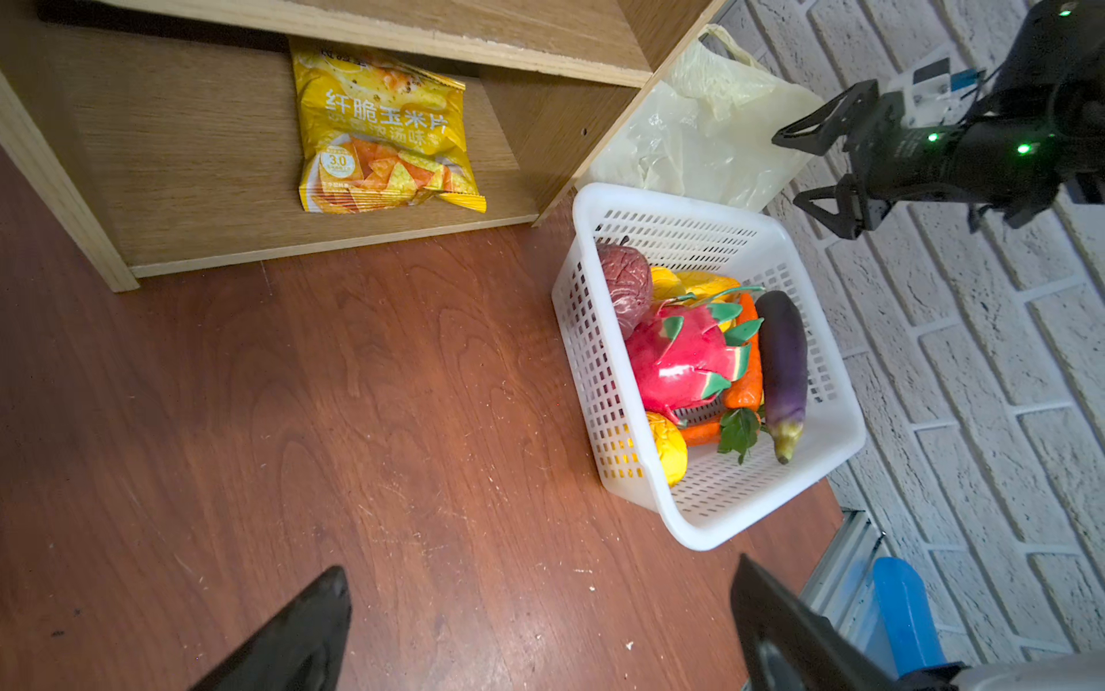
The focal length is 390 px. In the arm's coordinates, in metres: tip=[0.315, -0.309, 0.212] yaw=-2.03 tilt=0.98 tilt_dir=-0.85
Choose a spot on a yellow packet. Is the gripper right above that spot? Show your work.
Yellow packet: at (381, 111)
Going straight down, the gripper lands at: (384, 559)
Gap right in the image ≈ -0.056 m
Gap up in the image ≈ 0.300 m
Image right, in the arm's axes = (cos(yaw), sin(yaw)) = (cos(-2.03), sin(-2.03)) = (-0.443, -0.896)
Image up, in the arm's axes = (-sin(yaw), cos(yaw)) = (0.896, -0.443)
Move = gap right × image right + gap up × image up = -0.056 × (-0.443, -0.896) + 0.300 × (0.896, -0.443) = (0.294, -0.083) m
Goal = tip + move = (0.315, -0.309) + (0.294, -0.083) = (0.609, -0.392) m
Distance to move = √(0.294² + (-0.083)²) = 0.305 m
Lined up (within 0.02 m)? 0.305 ≥ 0.02, so no
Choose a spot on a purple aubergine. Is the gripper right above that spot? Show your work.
Purple aubergine: at (780, 332)
Going straight down, the gripper lands at: (384, 559)
Gap right in the image ≈ 0.374 m
Gap up in the image ≈ 0.206 m
Image right, in the arm's axes = (cos(yaw), sin(yaw)) = (cos(-2.03), sin(-2.03)) = (-0.443, -0.896)
Image up, in the arm's axes = (-sin(yaw), cos(yaw)) = (0.896, -0.443)
Move = gap right × image right + gap up × image up = 0.374 × (-0.443, -0.896) + 0.206 × (0.896, -0.443) = (0.019, -0.426) m
Goal = tip + move = (0.315, -0.309) + (0.019, -0.426) = (0.334, -0.735) m
Distance to move = √(0.019² + (-0.426)²) = 0.426 m
Lined up (within 0.02 m)? 0.426 ≥ 0.02, so no
